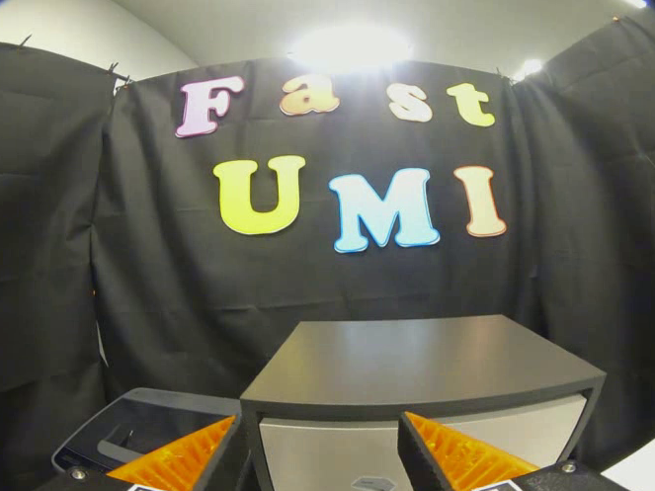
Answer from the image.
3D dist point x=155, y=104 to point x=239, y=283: 904 millimeters
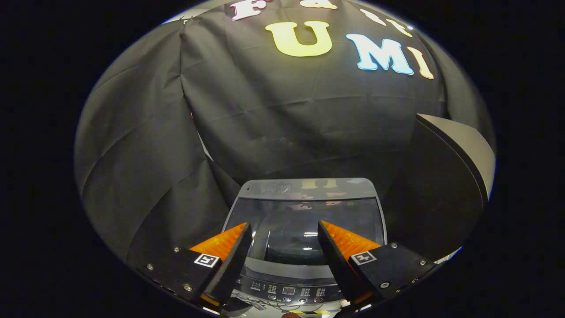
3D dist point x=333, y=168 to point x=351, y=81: 541 millimeters
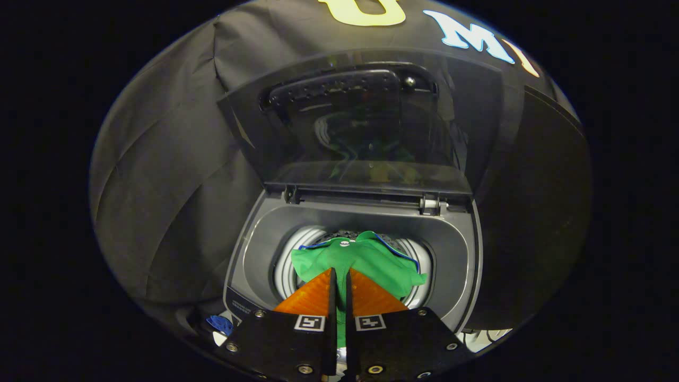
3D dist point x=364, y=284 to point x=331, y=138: 200 millimeters
